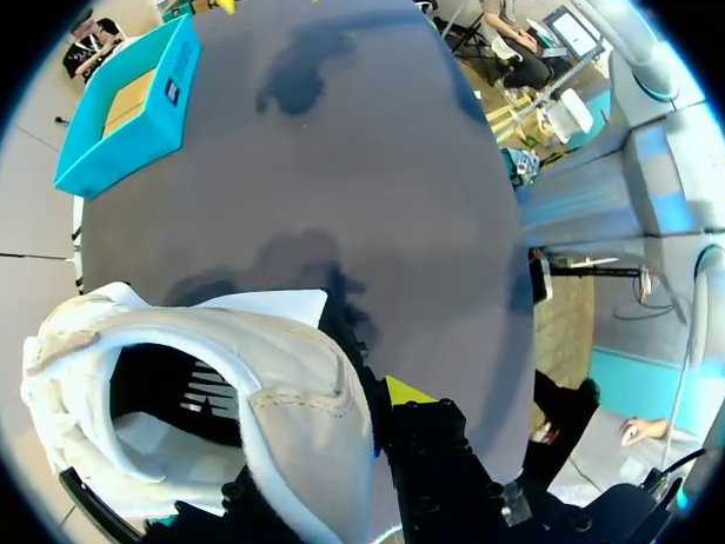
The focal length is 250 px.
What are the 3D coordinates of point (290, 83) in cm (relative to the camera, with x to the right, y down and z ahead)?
(-14.2, -37.4, 37.1)

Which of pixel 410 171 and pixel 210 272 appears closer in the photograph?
pixel 210 272

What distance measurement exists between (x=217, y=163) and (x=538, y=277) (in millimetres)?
1245

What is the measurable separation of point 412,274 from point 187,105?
0.574 m

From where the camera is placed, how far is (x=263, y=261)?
360mm

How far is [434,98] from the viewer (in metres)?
0.421

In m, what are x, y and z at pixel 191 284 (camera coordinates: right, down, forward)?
(-0.280, 0.017, 0.337)

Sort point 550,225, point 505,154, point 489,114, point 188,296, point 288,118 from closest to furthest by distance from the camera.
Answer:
1. point 188,296
2. point 288,118
3. point 550,225
4. point 505,154
5. point 489,114

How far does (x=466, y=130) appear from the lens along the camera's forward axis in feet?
1.412

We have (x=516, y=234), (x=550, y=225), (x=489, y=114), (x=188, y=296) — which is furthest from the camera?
(x=489, y=114)

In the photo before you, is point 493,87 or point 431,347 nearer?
point 431,347

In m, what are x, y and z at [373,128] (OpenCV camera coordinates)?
(0.020, -0.258, 0.396)

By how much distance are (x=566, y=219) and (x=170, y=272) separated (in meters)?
0.960

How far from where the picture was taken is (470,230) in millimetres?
421

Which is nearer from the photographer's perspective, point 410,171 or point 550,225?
point 410,171

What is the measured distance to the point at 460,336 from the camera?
41.4 centimetres

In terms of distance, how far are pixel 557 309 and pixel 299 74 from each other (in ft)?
6.396

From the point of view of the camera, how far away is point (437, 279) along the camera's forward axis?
0.407 metres

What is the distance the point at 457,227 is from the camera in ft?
1.368

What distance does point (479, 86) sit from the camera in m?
1.344

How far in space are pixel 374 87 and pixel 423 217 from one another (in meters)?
0.288

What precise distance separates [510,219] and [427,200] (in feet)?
0.634

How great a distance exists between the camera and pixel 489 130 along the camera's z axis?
0.441 meters
